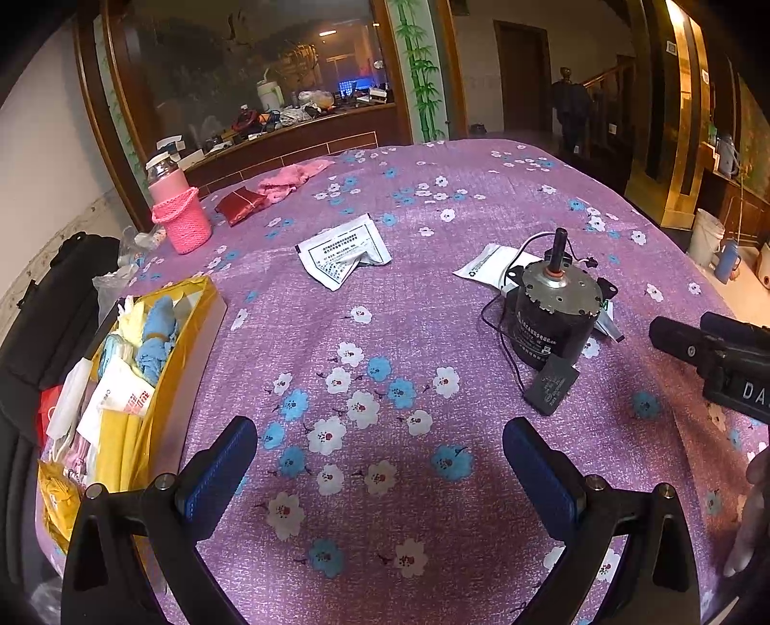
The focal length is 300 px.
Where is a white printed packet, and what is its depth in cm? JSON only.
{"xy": [343, 250], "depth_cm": 28.6}
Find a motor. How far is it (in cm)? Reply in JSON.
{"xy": [554, 312], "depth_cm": 14.4}
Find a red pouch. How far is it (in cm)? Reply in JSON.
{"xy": [239, 204], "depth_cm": 47.0}
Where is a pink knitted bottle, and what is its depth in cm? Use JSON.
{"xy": [178, 211], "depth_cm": 36.6}
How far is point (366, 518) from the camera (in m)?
0.135
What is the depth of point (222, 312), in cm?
27.4
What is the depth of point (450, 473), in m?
0.146
